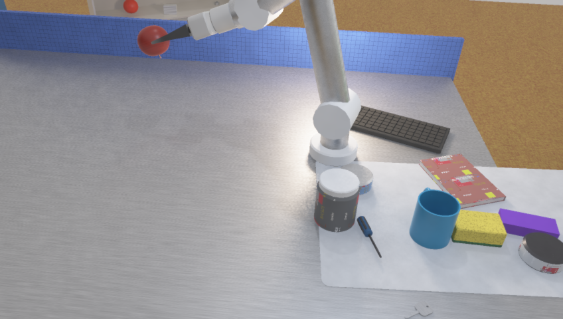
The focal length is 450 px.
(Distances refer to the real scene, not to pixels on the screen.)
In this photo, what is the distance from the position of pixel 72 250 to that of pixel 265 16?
0.678 metres

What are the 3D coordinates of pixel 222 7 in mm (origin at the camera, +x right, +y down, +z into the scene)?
(-148, -383, 1136)

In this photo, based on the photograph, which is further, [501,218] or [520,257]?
[501,218]

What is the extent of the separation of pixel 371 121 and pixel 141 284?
773 millimetres

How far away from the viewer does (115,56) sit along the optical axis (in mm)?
1664

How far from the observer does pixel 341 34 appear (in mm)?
1548

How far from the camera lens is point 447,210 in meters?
0.935

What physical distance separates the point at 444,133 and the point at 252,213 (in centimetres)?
61.4

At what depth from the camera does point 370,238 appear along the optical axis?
918 mm

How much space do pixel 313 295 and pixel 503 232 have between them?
16.17 inches

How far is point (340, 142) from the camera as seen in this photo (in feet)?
3.689

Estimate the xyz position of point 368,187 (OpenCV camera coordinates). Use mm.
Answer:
(200, 65, 1040)

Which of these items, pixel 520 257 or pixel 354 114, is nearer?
pixel 520 257

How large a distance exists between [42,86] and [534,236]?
4.737 feet

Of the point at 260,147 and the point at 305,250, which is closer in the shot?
the point at 305,250

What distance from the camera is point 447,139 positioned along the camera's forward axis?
1.262 meters

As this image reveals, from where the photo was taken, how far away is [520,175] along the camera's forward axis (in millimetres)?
1131

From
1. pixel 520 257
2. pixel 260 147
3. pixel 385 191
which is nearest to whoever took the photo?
pixel 520 257

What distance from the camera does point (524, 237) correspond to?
2.960 feet

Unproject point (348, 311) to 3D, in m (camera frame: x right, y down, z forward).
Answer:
(0.118, 0.265, 0.787)

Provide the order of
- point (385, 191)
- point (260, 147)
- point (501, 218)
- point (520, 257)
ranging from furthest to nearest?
point (260, 147) → point (385, 191) → point (501, 218) → point (520, 257)

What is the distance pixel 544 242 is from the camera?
0.890 meters

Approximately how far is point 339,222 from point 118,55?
1.156 m
